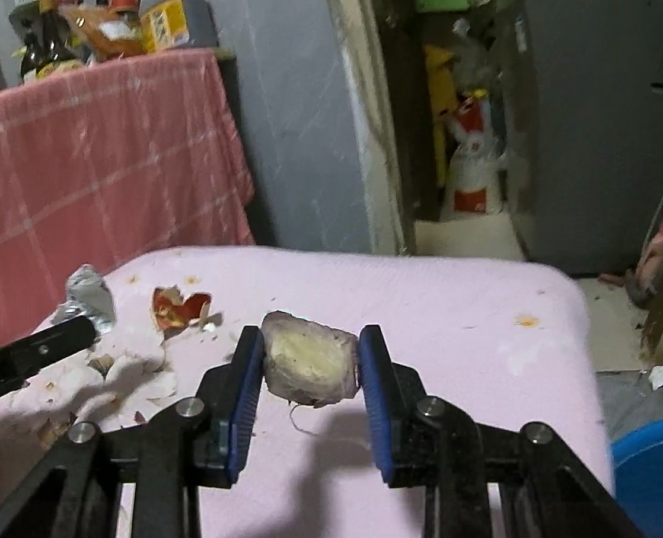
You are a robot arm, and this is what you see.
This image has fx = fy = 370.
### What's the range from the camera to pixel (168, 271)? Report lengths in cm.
approx. 32.9 centimetres

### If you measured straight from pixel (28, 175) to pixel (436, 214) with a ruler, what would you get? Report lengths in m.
approx. 1.433 metres

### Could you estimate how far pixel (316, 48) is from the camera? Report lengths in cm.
approx. 53.3 centimetres

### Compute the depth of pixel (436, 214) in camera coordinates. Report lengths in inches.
approx. 58.4 inches

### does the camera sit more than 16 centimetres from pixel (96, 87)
yes

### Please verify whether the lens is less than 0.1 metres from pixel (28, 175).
no

